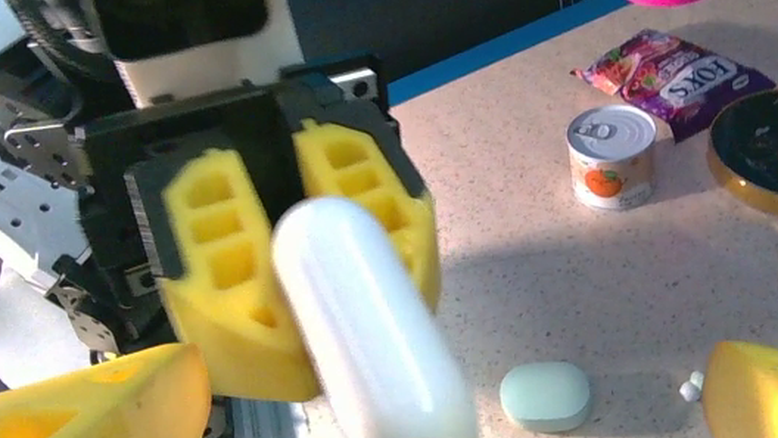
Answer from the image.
Prompt: Is the small can at <612, 139> more than 0.043 metres in width?
Response: Yes

Prompt: distance camera the small can at <612, 139>
I need it in m.
Response: 0.494 metres

